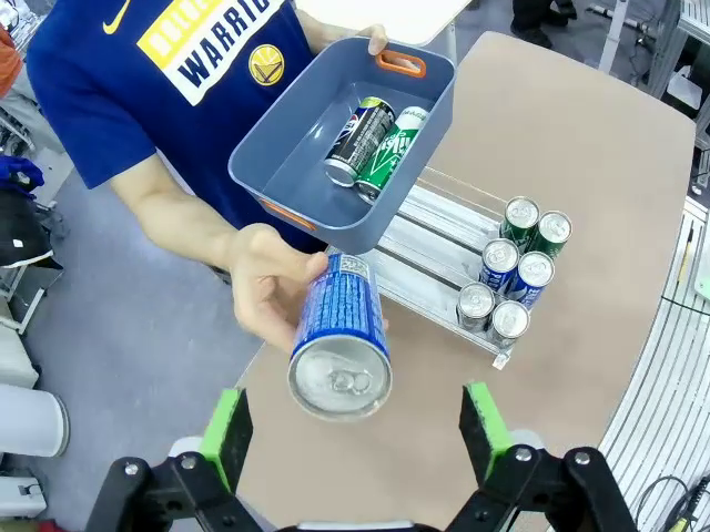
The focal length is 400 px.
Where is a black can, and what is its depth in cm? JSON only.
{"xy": [356, 144], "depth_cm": 46.3}
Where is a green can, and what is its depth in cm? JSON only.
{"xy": [395, 149], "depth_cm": 45.5}
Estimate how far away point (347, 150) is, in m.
0.46
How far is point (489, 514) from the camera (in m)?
0.08
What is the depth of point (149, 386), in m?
1.71
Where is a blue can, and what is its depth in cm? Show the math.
Location: (499, 257)
Endpoints: (481, 255), (514, 272)
Apparent size = √((514 - 481)² + (272 - 255)²) = 37 px
Physical size ≈ 5.2 cm
Distance = focal length · physical size / apparent size = 400 · 5.2 / 37 = 56.2 cm
